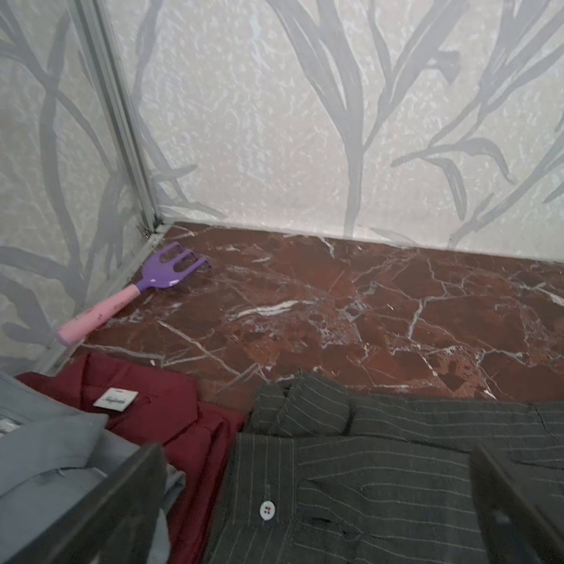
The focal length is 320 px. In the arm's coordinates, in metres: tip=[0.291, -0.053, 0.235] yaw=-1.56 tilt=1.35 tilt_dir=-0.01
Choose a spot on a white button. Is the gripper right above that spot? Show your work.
White button: at (267, 510)
Where the gripper would land: below the image
Error right in the image ≈ -0.020 m
Error up in the image ≈ 0.050 m
Image right, in the arm's axes = (cos(yaw), sin(yaw)) = (cos(-1.56), sin(-1.56)) = (0.011, -1.000)
Image up, in the arm's axes = (-sin(yaw), cos(yaw)) = (1.000, 0.011)
Move = error right · image right + error up · image up = -0.020 · (0.011, -1.000) + 0.050 · (1.000, 0.011) = (0.050, 0.021) m
Target = tip + move = (0.291, -0.053) + (0.050, 0.021) = (0.341, -0.032) m
Length of the move = √(0.050² + 0.021²) = 0.054 m
Lined up (within 0.02 m)? 0.054 ≥ 0.02, so no
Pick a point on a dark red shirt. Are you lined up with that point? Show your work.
Dark red shirt: at (195, 429)
Where the gripper would land: below the image
Error right in the image ≈ -0.095 m
Error up in the image ≈ 0.109 m
Image right, in the arm's axes = (cos(yaw), sin(yaw)) = (cos(-1.56), sin(-1.56)) = (0.011, -1.000)
Image up, in the arm's axes = (-sin(yaw), cos(yaw)) = (1.000, 0.011)
Move = error right · image right + error up · image up = -0.095 · (0.011, -1.000) + 0.109 · (1.000, 0.011) = (0.108, 0.096) m
Target = tip + move = (0.291, -0.053) + (0.108, 0.096) = (0.399, 0.043) m
Length of the move = √(0.108² + 0.096²) = 0.144 m
Lined up (within 0.02 m)? 0.144 ≥ 0.02, so no
